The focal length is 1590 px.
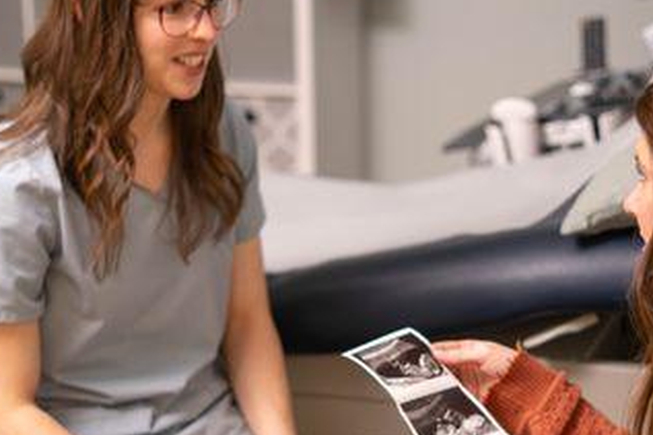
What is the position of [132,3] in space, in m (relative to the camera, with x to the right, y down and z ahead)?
(-0.20, -0.22, 1.69)

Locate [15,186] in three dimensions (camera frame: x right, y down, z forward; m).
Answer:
(-0.32, -0.03, 1.66)

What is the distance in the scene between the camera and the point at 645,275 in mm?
1285

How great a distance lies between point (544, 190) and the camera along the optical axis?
7.15ft

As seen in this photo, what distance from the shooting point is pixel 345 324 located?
1.92m

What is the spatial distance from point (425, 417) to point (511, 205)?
637 mm

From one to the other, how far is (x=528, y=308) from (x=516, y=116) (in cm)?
83

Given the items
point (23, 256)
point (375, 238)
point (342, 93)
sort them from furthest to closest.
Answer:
point (342, 93) > point (375, 238) > point (23, 256)

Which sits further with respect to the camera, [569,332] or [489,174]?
[489,174]

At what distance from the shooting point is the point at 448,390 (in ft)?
5.24

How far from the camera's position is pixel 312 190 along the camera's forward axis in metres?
2.42

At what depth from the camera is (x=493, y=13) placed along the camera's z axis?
3.34 metres

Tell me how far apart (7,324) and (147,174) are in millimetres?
233

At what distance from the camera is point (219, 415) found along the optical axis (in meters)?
1.86

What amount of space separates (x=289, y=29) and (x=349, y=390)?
52.1 inches

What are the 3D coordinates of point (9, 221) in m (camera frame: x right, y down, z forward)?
(-0.33, 0.00, 1.65)

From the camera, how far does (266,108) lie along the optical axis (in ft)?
10.6

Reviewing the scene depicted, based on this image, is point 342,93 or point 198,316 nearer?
point 198,316

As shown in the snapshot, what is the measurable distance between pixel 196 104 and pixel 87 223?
194 mm

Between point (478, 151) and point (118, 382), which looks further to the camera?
point (478, 151)

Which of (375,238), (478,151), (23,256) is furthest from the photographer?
(478,151)

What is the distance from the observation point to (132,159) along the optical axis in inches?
68.1

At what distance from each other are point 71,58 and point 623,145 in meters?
0.67
